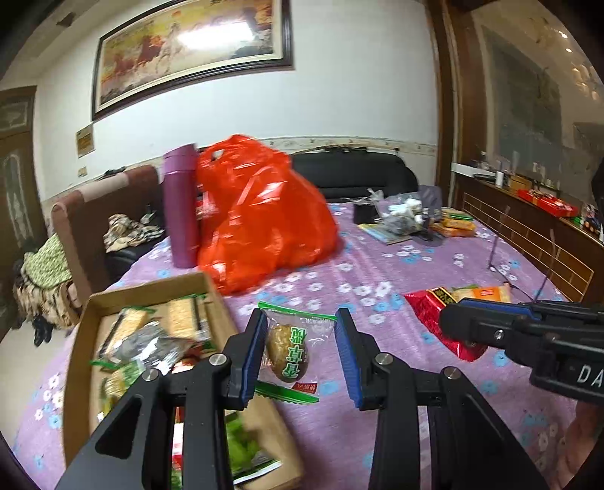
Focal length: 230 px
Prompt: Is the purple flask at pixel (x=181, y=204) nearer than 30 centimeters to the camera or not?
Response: no

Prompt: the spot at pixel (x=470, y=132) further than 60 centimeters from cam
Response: yes

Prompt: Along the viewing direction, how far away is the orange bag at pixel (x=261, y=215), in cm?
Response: About 33.2 centimeters from the camera.

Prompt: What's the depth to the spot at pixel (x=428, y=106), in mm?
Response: That's 1425 millimeters.

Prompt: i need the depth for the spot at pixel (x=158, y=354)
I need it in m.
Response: It's 0.171 meters away.

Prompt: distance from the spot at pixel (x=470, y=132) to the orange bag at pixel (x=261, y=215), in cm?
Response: Approximately 154.8 centimeters.

